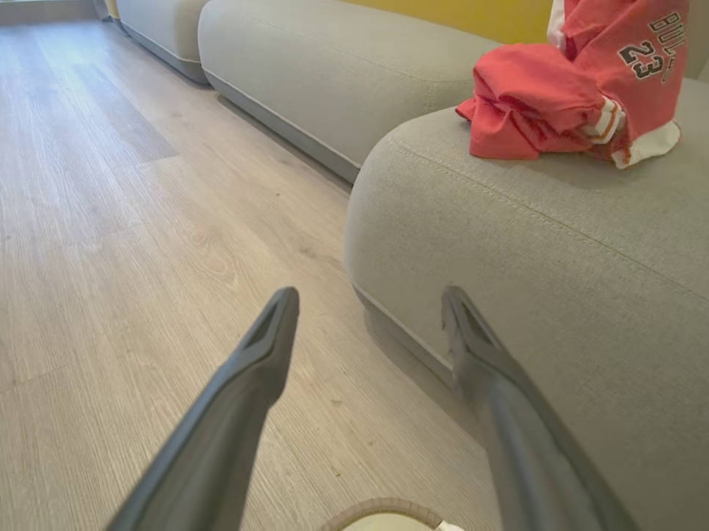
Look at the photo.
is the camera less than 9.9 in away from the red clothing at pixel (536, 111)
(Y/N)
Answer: N
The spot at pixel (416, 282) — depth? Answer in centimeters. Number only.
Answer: 43
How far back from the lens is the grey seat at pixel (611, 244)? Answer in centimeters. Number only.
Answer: 28
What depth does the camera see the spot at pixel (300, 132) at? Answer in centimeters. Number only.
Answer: 101
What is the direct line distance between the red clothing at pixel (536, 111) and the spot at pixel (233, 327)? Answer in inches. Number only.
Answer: 21
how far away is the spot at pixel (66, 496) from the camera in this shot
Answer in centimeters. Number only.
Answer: 43
